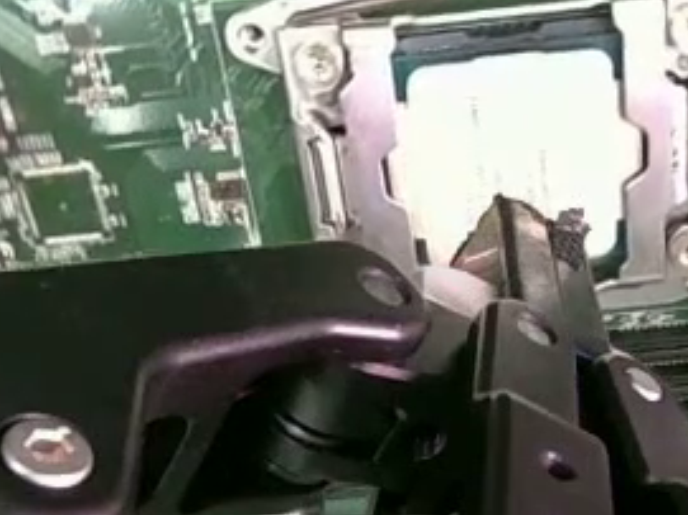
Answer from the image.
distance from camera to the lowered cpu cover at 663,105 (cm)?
18.5
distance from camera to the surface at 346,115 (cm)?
19.4
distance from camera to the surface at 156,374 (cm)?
8.7
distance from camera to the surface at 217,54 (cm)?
19.7
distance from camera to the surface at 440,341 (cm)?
11.9
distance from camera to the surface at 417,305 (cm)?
11.4
